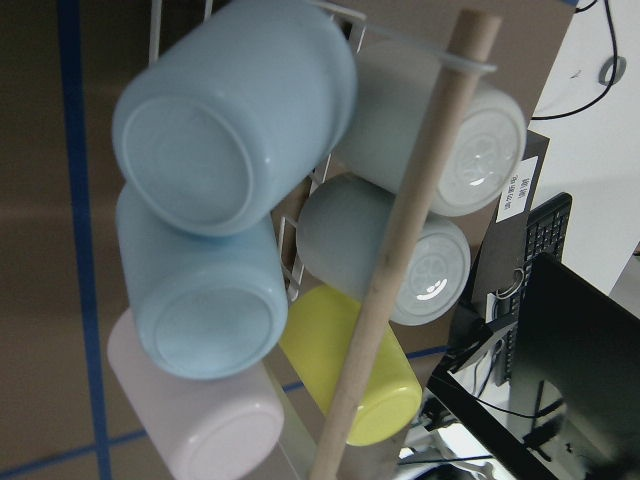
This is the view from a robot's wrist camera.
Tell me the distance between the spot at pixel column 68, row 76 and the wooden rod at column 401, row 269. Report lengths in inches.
8.0 in.
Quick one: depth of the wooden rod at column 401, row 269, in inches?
7.2 in.
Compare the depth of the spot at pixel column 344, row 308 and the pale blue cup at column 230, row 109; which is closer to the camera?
The pale blue cup at column 230, row 109.
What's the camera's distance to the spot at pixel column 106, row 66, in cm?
25.3 cm.
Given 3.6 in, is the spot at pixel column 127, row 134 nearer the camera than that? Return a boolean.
False
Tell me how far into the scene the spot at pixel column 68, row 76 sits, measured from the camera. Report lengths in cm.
24.6 cm.
